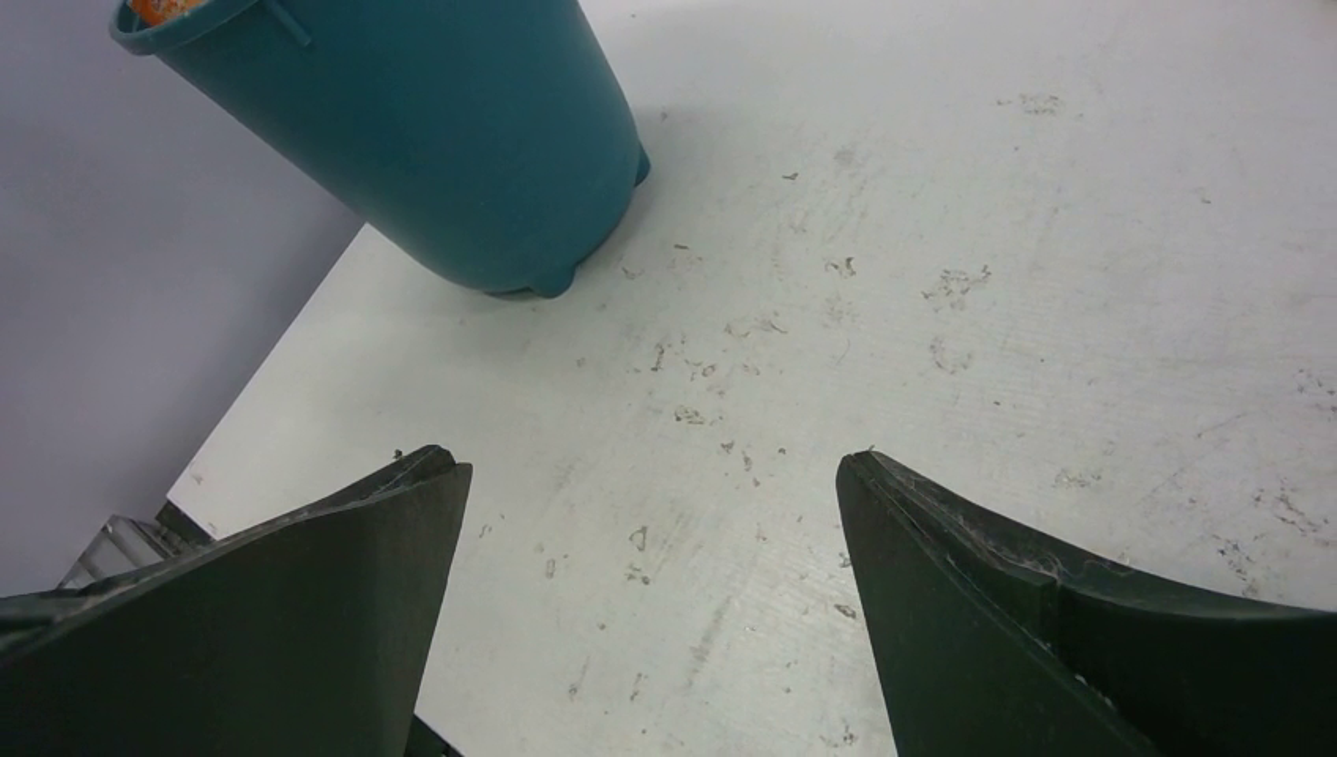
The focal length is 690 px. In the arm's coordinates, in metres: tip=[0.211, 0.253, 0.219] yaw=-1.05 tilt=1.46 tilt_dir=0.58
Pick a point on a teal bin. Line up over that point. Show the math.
Teal bin: pixel (439, 103)
Where the gripper would land: (856, 648)
Offset right in the image: about -0.149 m
Offset up in the image: about 0.262 m
Image right, in the arm's axes = (cos(yaw), sin(yaw)) = (cos(-1.05), sin(-1.05)) = (0.498, -0.867)
Image up, in the arm's axes = (-sin(yaw), cos(yaw)) = (0.867, 0.498)
Move = offset right * image right + offset up * image up = -0.149 * (0.498, -0.867) + 0.262 * (0.867, 0.498) = (0.153, 0.260) m
Target = tip + move = (0.211, 0.253) + (0.153, 0.260) = (0.364, 0.513) m
Distance to move = sqrt(0.153^2 + 0.260^2) = 0.302 m
Lined up before moving (within 0.02 m)? 0.302 >= 0.02, so no
